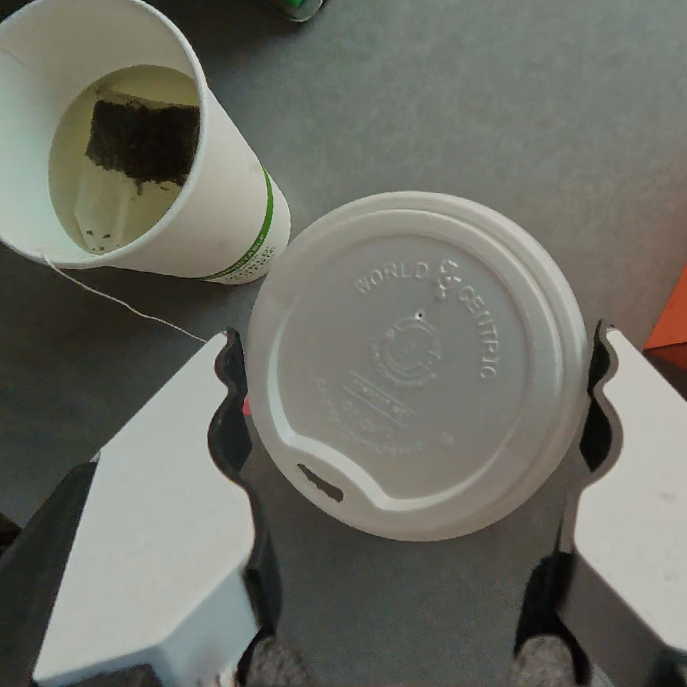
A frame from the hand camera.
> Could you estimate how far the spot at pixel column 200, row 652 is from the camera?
Approximately 6.5 cm.
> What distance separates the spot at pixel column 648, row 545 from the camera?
Estimated at 6.5 cm.
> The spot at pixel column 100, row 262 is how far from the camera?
It's about 18.7 cm away.
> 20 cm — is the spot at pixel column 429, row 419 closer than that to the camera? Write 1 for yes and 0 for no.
1
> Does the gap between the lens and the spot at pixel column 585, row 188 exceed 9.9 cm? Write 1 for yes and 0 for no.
1
